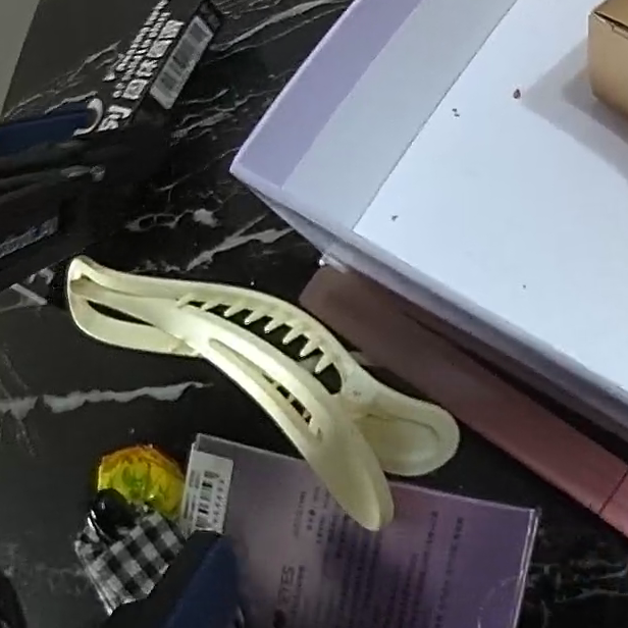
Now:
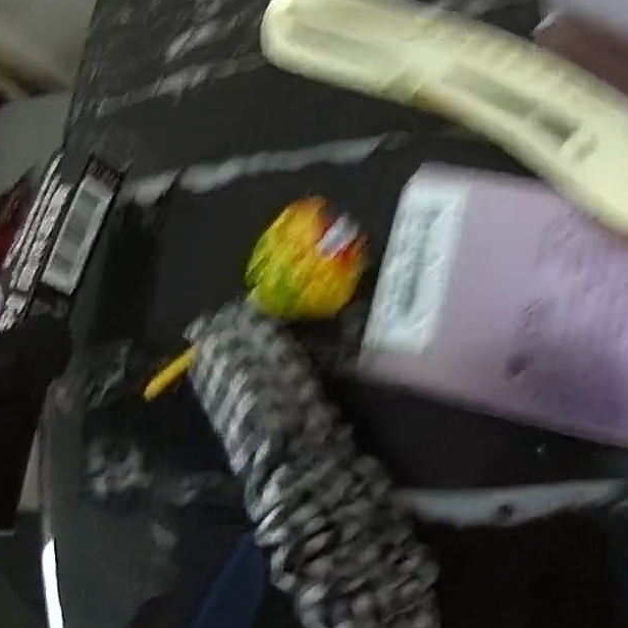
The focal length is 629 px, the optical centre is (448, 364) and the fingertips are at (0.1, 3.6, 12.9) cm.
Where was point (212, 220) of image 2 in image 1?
[69, 439]
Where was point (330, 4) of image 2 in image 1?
[110, 281]
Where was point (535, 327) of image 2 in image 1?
[294, 588]
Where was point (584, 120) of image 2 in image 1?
[318, 408]
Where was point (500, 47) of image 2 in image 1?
[255, 319]
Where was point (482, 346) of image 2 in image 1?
[253, 600]
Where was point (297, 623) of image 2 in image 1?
out of view
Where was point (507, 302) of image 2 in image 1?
[270, 563]
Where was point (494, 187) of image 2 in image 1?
[256, 460]
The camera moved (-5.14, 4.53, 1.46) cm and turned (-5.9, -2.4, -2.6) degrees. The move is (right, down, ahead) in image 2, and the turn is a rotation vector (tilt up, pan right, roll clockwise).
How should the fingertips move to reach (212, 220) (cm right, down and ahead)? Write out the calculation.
Same point in image 1: (69, 439)
Lens distortion: too large to triangulate
Estimated depth ≈ 17.5 cm
Right of the camera ≈ -7.0 cm
Down from the camera ≈ -4.3 cm
Offset = (right, down, depth) − fingertips = (-7.0, -4.3, 17.5) − (0.1, 3.6, 12.9) = (-7.1, -7.9, 4.6) cm
Between the fingers? no
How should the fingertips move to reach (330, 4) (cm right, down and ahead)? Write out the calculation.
Same point in image 1: (110, 281)
Lens distortion: too large to triangulate
Estimated depth ≈ 13.0 cm
Right of the camera ≈ -2.8 cm
Down from the camera ≈ -8.5 cm
Offset = (right, down, depth) − fingertips = (-2.8, -8.5, 13.0) − (0.1, 3.6, 12.9) = (-2.9, -12.1, 0.1) cm
Between the fingers? no
